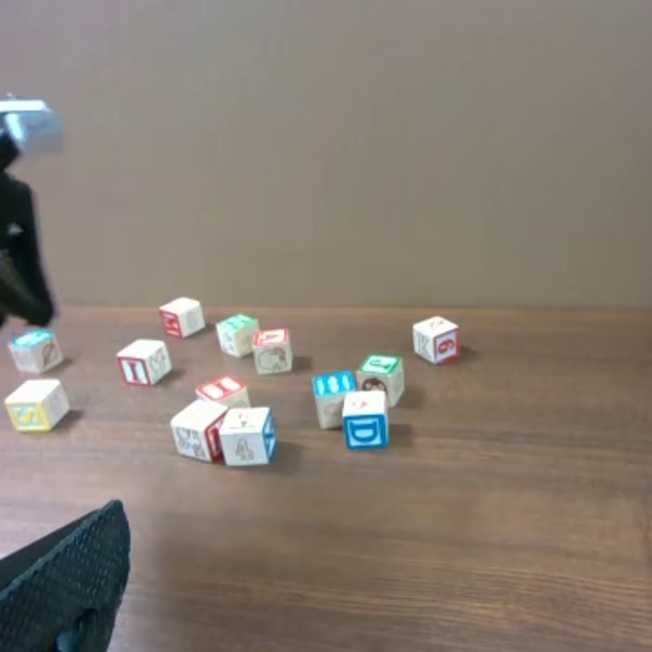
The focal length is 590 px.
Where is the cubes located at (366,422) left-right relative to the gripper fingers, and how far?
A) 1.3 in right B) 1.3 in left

B) 1.3 in left

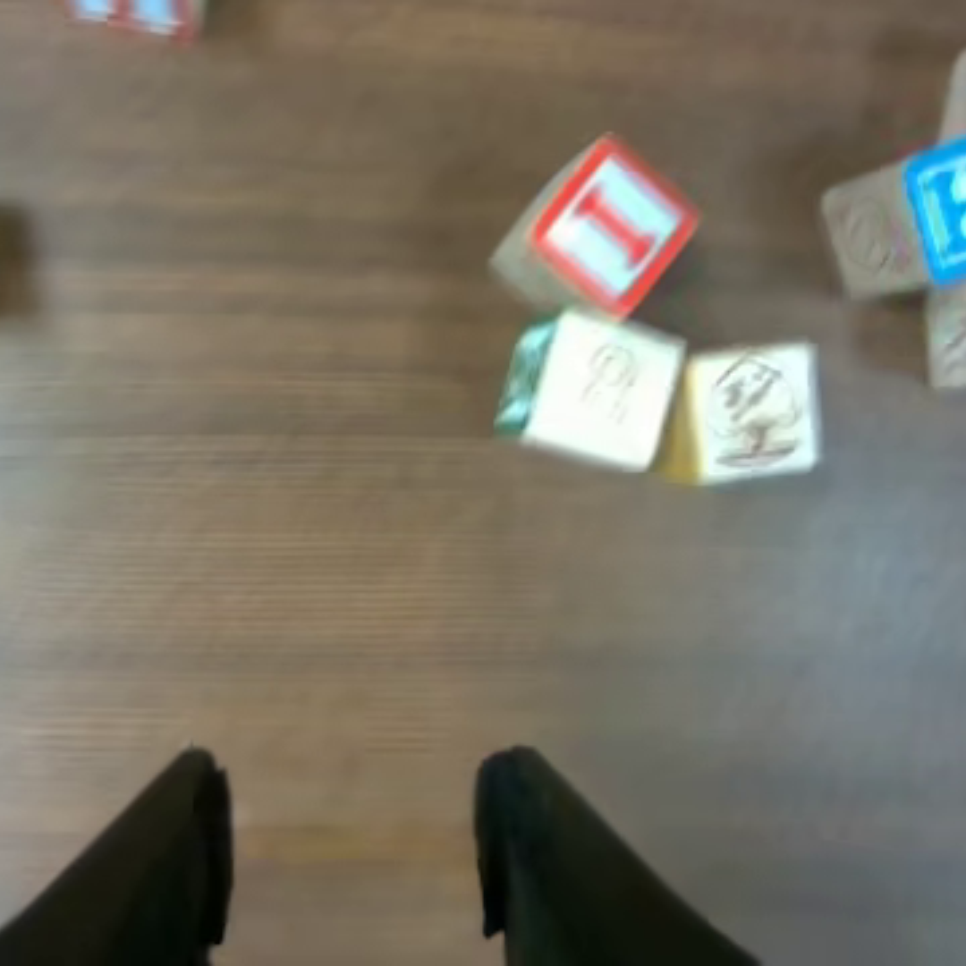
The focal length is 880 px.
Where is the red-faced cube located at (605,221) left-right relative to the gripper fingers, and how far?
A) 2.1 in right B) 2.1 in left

A) 2.1 in right

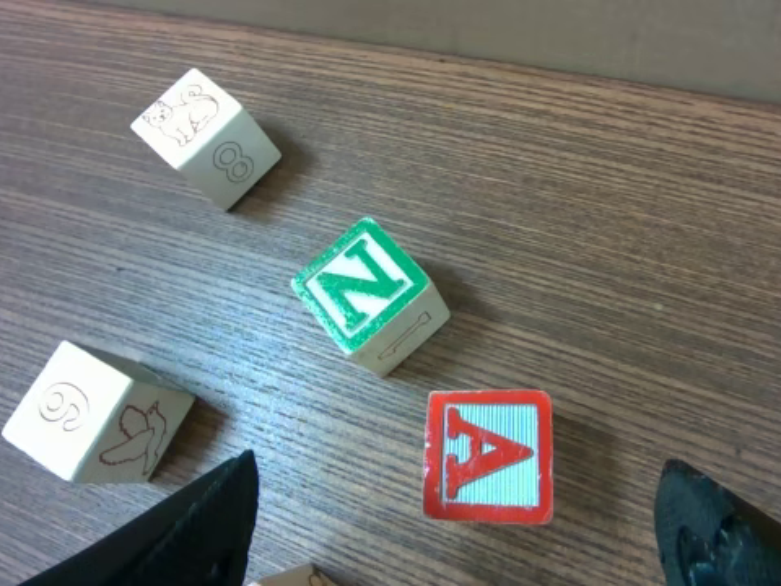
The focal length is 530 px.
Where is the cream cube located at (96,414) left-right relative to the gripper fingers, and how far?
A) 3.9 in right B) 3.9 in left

B) 3.9 in left

